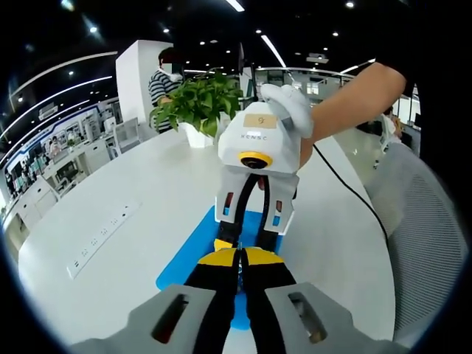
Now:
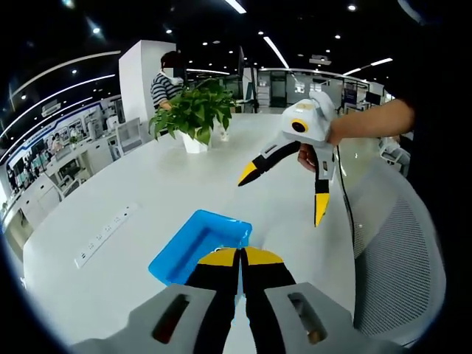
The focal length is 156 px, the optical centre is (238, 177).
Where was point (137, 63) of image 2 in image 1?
[134, 63]
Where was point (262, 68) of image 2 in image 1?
[259, 67]
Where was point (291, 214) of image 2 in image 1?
[317, 207]
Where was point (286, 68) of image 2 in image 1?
[283, 68]
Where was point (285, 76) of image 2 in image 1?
[282, 75]
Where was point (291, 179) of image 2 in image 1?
[308, 171]
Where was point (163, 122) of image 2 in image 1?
[165, 114]
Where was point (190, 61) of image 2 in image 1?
[187, 62]
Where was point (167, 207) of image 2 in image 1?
[172, 205]
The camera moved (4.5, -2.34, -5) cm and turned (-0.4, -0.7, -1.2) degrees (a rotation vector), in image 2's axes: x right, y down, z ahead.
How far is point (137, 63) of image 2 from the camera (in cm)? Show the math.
Match in image 1: (134, 63)
Lens distortion: too large to triangulate
Estimated depth ≈ 201.3 cm
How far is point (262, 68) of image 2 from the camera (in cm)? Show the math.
Match in image 1: (259, 67)
Lens distortion: too large to triangulate
Estimated depth ≈ 513.0 cm
